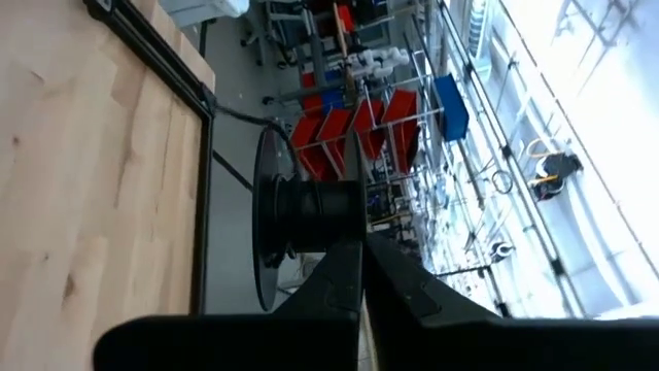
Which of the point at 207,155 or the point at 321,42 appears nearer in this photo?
the point at 207,155

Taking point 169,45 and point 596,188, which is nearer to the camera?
point 169,45

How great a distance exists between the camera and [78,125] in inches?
17.51

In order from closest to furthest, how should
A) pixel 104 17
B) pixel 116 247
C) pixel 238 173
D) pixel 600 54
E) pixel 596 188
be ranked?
pixel 116 247
pixel 104 17
pixel 238 173
pixel 600 54
pixel 596 188

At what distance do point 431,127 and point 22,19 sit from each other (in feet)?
11.380

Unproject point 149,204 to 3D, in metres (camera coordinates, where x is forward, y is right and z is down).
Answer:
(0.543, -0.297, 0.028)

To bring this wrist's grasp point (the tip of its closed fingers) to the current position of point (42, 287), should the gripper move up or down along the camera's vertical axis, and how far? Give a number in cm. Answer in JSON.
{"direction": "down", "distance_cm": 8.9}

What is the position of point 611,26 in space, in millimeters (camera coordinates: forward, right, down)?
(2905, 2464, -1418)

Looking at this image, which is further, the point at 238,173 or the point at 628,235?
the point at 628,235

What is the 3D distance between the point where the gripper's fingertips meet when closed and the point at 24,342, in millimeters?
411

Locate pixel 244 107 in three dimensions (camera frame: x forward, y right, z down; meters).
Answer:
(3.030, -0.787, -0.726)

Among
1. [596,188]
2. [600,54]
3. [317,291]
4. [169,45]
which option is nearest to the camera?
[317,291]

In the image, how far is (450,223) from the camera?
4.680m

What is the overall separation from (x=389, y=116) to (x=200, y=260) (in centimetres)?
275.9

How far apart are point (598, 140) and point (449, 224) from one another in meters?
1.970

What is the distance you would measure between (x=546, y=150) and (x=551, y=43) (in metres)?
1.196

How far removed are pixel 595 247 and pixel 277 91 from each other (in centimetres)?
400.7

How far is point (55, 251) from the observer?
14.89 inches

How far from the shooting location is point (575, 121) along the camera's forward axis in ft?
11.688

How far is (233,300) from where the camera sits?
85.73 inches

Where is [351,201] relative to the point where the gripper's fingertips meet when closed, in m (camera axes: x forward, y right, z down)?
(0.011, -0.003, -0.013)

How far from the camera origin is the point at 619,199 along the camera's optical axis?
3.218 m

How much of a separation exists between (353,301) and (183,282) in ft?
1.965

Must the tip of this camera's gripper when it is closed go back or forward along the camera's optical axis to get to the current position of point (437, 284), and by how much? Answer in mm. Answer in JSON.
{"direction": "back", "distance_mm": 40}

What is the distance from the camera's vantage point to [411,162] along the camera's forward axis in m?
3.669

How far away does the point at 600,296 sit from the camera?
3444 millimetres

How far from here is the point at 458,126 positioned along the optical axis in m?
3.106
